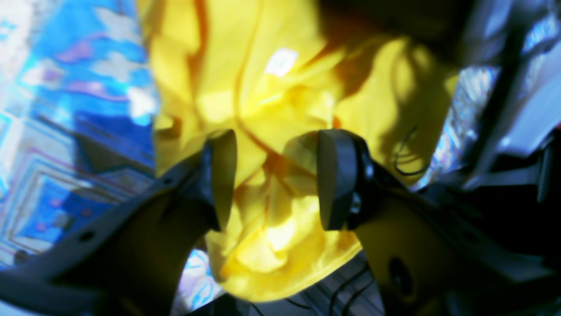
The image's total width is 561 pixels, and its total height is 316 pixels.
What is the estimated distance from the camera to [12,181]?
0.333ft

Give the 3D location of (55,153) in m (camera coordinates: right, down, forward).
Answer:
(-0.105, -0.003, 0.107)

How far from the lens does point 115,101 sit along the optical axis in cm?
11.4

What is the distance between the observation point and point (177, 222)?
7.8 cm

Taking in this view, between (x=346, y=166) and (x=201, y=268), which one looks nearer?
(x=346, y=166)

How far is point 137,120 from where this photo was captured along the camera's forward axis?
120mm

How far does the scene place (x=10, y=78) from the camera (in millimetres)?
95

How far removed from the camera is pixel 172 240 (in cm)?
7.7

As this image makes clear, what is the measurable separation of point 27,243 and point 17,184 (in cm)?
2.9

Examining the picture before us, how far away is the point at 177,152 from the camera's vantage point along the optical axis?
0.397 feet

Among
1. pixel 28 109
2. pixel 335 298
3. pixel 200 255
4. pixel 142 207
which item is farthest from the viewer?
pixel 335 298

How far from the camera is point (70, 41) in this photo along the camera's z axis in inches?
3.99

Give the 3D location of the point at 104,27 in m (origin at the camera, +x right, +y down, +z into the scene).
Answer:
(-0.081, -0.060, 0.106)

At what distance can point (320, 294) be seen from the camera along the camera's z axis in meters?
0.220

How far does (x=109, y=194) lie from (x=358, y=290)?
0.658ft

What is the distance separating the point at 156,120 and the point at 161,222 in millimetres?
70

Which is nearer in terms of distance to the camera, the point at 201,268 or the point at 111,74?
the point at 111,74

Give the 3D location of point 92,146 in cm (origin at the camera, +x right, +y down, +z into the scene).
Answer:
(-9.2, -0.7, 11.3)

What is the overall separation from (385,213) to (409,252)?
0.013 metres

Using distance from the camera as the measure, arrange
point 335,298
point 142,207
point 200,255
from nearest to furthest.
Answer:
point 142,207 → point 200,255 → point 335,298

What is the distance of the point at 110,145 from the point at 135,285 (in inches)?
3.26

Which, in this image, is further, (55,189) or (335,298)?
(335,298)

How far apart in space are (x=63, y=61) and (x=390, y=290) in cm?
15.7
